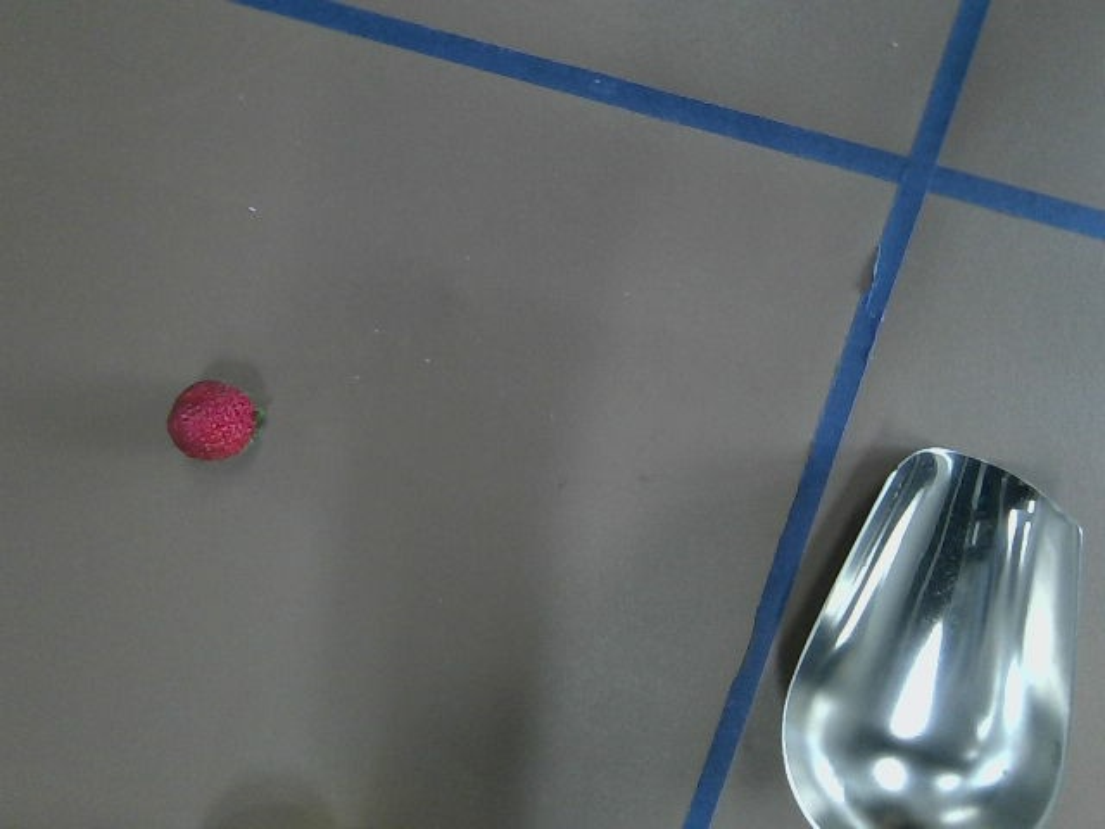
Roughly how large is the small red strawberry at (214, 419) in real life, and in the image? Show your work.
True span ≈ 3.1 cm
Edges: (195, 459), (231, 386)
Span in pixels = sqrt((231 - 195)^2 + (459 - 386)^2) = 81 px
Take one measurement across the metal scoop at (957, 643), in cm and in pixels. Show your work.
True span ≈ 9.2 cm
Edges: (813, 634), (1073, 652)
Span in pixels = sqrt((1073 - 813)^2 + (652 - 634)^2) = 261 px
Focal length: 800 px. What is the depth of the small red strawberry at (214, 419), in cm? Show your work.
Distance from the camera = focal length * true span / span in pixels = 800 * 3.1 / 81 = 30.6 cm
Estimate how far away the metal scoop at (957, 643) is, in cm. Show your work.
Distance from the camera = focal length * true span / span in pixels = 800 * 9.2 / 261 = 28.2 cm
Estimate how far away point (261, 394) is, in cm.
32.1
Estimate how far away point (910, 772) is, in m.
0.291
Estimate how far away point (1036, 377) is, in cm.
29.6
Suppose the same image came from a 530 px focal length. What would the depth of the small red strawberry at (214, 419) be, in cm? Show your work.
Distance from the camera = focal length * true span / span in pixels = 530 * 3.1 / 81 = 20.3 cm
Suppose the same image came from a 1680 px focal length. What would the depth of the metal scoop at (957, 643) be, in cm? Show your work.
Distance from the camera = focal length * true span / span in pixels = 1680 * 9.2 / 261 = 59.2 cm
